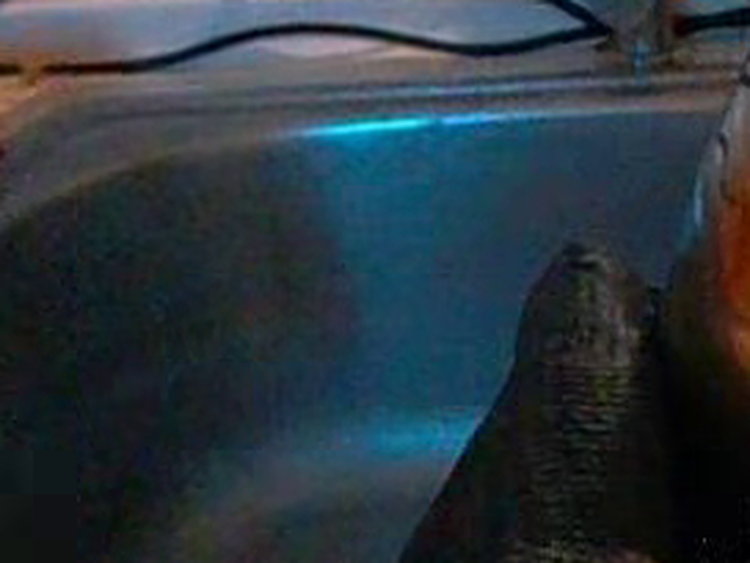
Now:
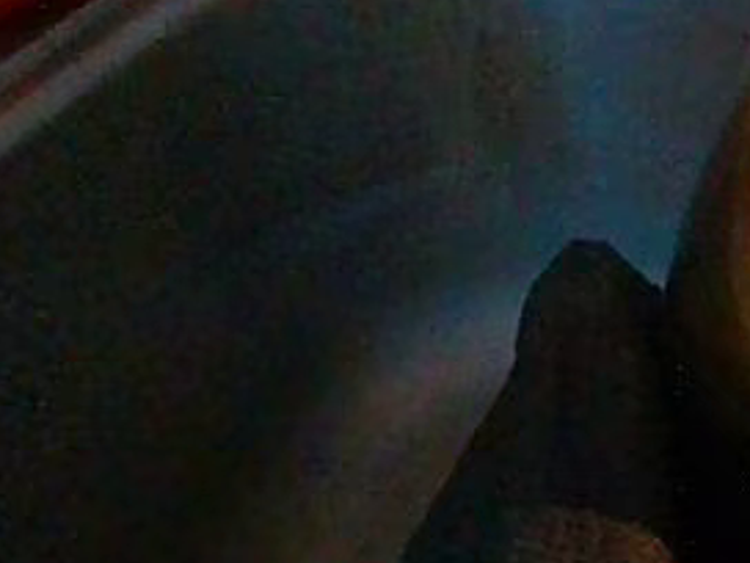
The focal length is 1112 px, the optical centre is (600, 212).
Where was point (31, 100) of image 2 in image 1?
out of view
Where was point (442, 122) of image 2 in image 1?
[243, 292]
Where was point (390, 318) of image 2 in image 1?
[203, 461]
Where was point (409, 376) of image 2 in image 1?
[221, 511]
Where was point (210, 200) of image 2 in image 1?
[35, 365]
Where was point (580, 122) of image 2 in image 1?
[361, 286]
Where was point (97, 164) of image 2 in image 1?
out of view
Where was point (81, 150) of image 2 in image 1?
out of view
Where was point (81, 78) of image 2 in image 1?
out of view
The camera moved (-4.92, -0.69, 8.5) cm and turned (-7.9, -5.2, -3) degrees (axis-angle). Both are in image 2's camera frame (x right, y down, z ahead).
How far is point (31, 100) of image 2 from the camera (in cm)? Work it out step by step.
Same point in image 1: out of view, so can't triangulate
Estimated depth ≈ 24.6 cm
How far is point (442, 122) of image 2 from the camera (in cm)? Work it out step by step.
Same point in image 1: (243, 292)
Lens distortion: small
Without the rotation = (243, 292) rotated by (7.9, 5.2, 3) degrees = (352, 123)
Disparity in x = 352 - 442 = -90 px
Pixels from centre = 352 - 600 = -248 px
Depth = (focal length · move right - pixels from centre · move ahead) / disparity = (1112 · (-4.92) - (-248) · 8.5) / (-90) = (-5471.04 - (-2108)) / (-90) = -3363.04 / (-90) = 37.4 cm
